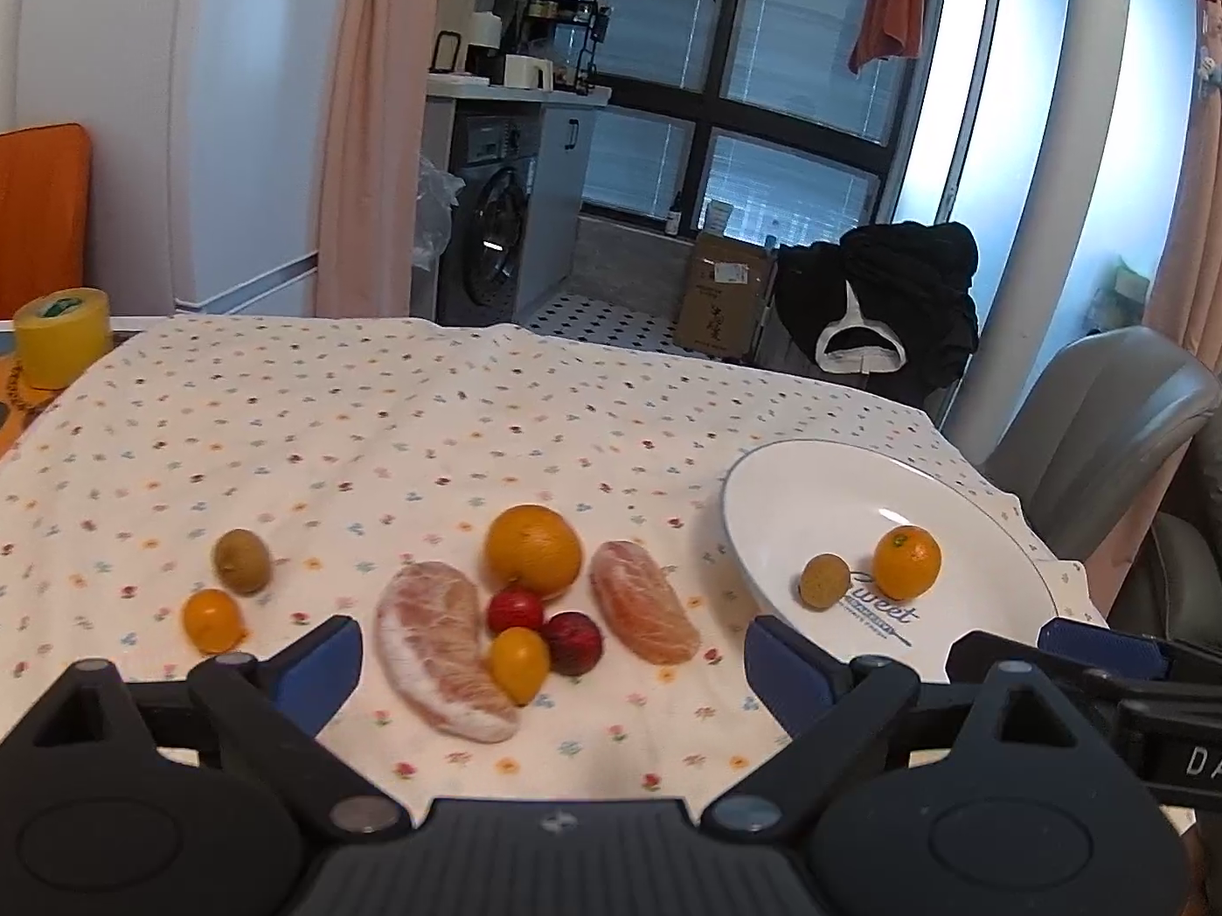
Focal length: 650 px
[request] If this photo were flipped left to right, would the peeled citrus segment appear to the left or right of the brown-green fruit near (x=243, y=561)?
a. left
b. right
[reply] a. left
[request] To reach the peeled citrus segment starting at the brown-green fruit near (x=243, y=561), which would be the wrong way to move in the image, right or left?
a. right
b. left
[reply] b. left
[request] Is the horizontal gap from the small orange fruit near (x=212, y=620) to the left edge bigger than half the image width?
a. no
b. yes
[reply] a. no
